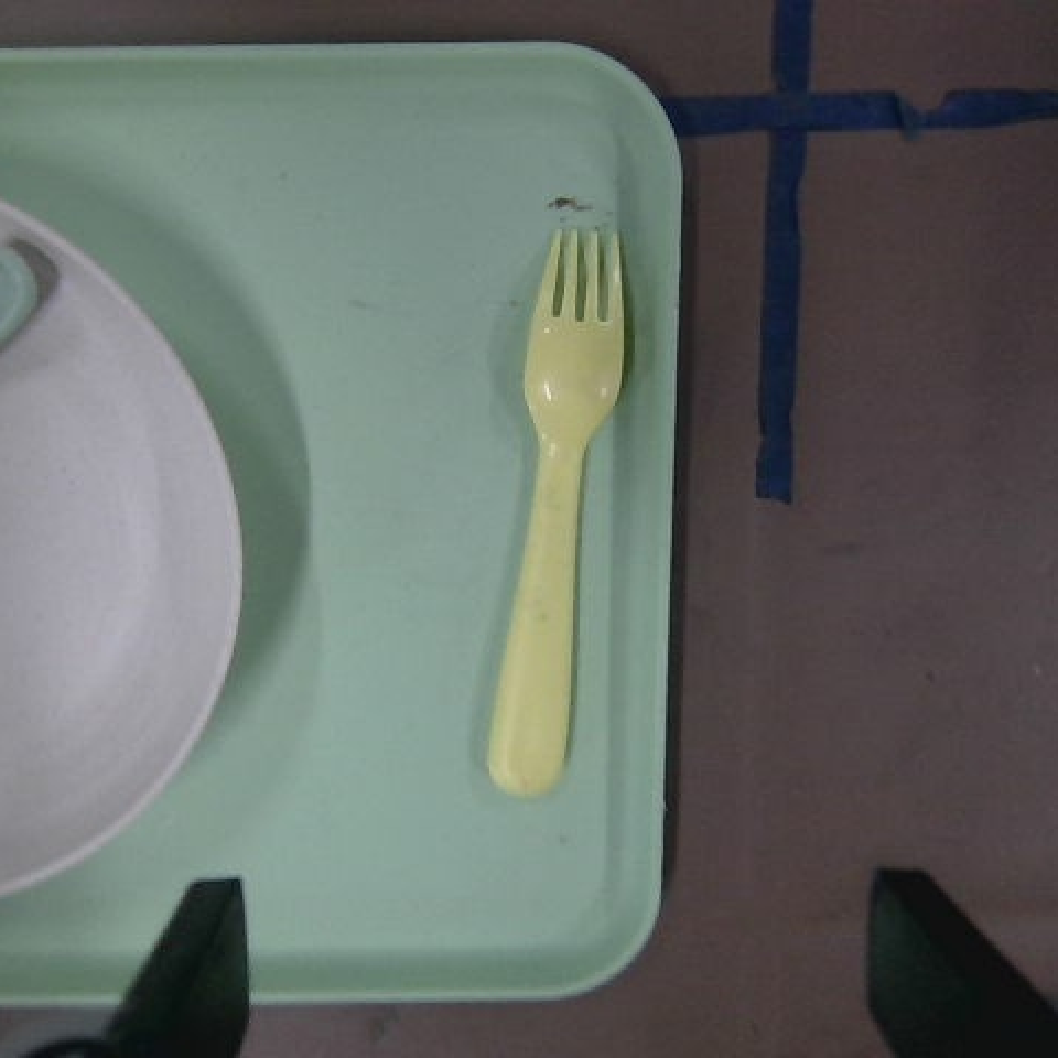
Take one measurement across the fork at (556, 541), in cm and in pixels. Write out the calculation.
Actual span ≈ 17.0 cm
Edges: (532, 795), (586, 233)
Apparent span = √((586 − 532)² + (795 − 233)²) = 565 px
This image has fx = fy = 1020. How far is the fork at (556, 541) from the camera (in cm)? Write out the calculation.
Depth = focal length × actual span / apparent span = 1020 × 17.0 / 565 = 30.7 cm
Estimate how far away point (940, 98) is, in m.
0.298
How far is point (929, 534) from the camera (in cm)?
31.7
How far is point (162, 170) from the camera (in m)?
0.297
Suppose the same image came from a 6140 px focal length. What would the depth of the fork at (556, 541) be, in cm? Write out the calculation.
Depth = focal length × actual span / apparent span = 6140 × 17.0 / 565 = 184.7 cm
